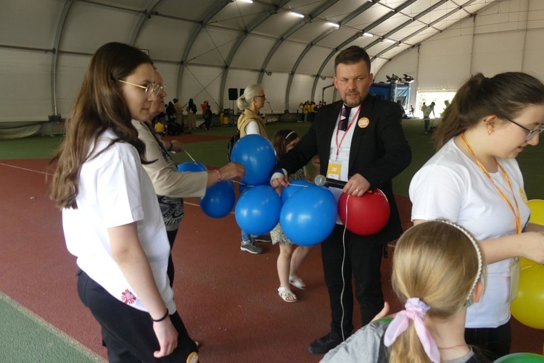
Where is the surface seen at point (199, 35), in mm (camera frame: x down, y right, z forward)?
(-6503, -3236, 17875)

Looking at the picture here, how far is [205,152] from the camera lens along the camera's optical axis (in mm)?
10906

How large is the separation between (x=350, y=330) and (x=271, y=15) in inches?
710

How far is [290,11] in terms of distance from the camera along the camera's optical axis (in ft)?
60.6

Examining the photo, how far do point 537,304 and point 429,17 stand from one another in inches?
1025

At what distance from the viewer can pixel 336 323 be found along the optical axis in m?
2.44

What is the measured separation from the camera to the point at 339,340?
244 centimetres

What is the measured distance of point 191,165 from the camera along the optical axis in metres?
2.40

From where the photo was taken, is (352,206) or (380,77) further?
(380,77)

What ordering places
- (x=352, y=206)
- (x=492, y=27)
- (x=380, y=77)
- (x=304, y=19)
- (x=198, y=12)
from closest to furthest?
1. (x=352, y=206)
2. (x=198, y=12)
3. (x=304, y=19)
4. (x=492, y=27)
5. (x=380, y=77)

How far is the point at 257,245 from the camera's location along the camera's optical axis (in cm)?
418

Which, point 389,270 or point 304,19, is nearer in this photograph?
point 389,270

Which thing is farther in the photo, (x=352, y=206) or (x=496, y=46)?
(x=496, y=46)

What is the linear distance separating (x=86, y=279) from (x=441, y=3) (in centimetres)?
2509

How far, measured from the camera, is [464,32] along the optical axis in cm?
2612

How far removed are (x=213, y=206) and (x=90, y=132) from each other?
1.22m

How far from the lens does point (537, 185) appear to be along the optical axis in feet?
21.7

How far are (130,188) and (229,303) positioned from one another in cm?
209

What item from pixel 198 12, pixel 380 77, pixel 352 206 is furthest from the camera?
pixel 380 77

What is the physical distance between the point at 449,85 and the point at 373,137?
2854 centimetres

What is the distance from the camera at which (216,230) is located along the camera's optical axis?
4.68 m

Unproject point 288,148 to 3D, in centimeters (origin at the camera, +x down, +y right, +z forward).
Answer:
(-27, 14, 335)

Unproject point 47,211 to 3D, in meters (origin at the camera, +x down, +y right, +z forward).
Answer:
(0.40, -2.97, 5.33)
